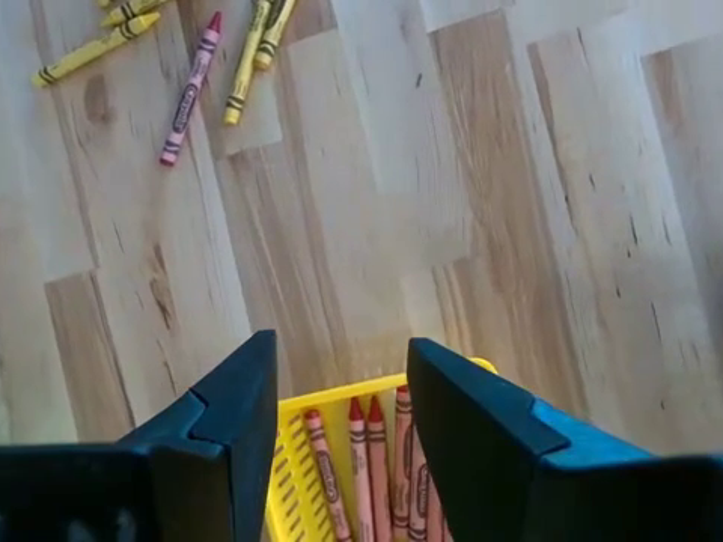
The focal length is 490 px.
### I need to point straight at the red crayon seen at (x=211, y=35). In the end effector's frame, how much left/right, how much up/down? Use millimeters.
In the gripper frame, pointing the fingers straight at the red crayon seen at (x=211, y=35) calls for a shift of 66 millimeters to the left and 84 millimeters up.

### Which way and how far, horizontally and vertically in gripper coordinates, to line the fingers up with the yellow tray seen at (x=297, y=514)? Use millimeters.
It's 16 millimeters to the left and 138 millimeters down.

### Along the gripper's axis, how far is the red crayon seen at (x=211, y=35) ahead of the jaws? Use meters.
0.210 meters ahead.

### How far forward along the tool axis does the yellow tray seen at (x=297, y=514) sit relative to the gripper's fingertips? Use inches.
Estimated 3.3 inches.

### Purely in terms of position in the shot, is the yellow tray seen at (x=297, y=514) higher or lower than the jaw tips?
The yellow tray seen at (x=297, y=514) is lower in the shot.

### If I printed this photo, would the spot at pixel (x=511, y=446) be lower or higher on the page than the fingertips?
In the photo, the spot at pixel (x=511, y=446) appears lower than the fingertips.

